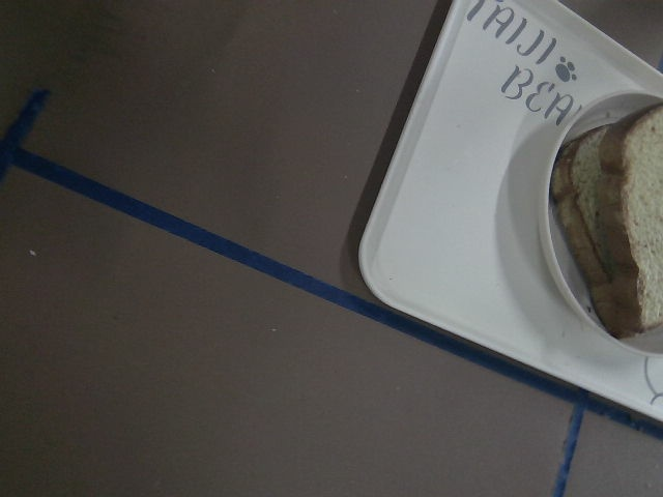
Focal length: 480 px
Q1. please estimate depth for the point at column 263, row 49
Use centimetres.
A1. 30.5 centimetres

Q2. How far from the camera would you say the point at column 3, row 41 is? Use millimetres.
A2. 262 millimetres

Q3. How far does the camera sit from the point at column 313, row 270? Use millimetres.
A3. 301 millimetres

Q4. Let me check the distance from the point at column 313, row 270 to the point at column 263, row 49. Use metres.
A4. 0.144 metres

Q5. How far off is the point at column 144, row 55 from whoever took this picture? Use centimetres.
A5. 28.3 centimetres

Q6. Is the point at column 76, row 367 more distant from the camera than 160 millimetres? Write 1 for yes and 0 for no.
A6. 1

